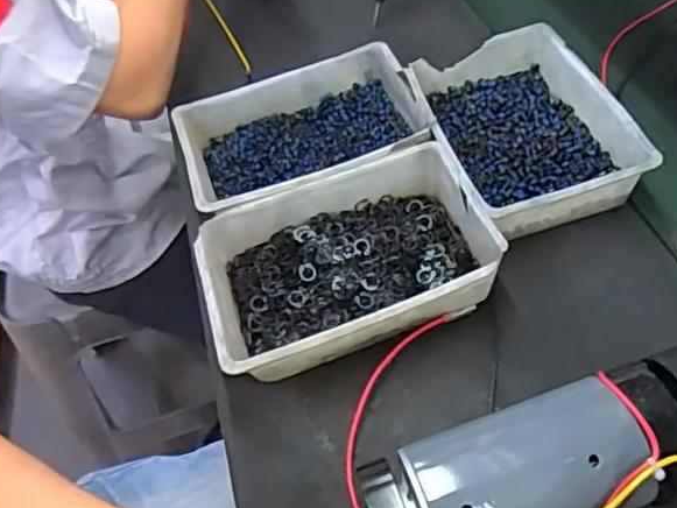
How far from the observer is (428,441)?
36.6 cm

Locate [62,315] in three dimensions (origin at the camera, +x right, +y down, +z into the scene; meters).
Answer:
(-0.381, 0.085, 0.937)

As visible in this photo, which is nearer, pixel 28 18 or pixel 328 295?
pixel 328 295

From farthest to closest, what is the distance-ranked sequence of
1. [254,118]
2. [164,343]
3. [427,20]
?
1. [164,343]
2. [427,20]
3. [254,118]

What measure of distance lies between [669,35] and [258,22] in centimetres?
46.7

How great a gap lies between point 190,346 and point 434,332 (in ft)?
3.625

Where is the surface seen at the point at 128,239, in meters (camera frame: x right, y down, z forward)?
(-0.252, -0.018, 0.812)

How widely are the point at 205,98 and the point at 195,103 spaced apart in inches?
0.42

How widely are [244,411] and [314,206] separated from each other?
16.8 centimetres

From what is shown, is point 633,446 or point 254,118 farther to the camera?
point 254,118

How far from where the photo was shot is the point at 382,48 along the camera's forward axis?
60.8 centimetres

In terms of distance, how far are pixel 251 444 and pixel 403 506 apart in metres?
0.129

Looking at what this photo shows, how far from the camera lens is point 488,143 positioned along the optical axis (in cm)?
57.3

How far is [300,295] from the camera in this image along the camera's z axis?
1.622ft

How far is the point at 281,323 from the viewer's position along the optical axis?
1.603 feet

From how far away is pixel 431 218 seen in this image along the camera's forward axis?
1.697 feet

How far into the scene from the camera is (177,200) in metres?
0.872

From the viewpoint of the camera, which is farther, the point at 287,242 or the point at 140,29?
the point at 140,29

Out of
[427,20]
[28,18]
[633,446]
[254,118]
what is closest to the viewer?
[633,446]

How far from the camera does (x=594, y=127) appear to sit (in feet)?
1.790

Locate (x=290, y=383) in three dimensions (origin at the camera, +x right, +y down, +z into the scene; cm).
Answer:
(-3.3, 9.1, 46.8)

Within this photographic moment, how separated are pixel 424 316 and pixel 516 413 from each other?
0.113 m

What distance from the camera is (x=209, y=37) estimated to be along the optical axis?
0.772 meters
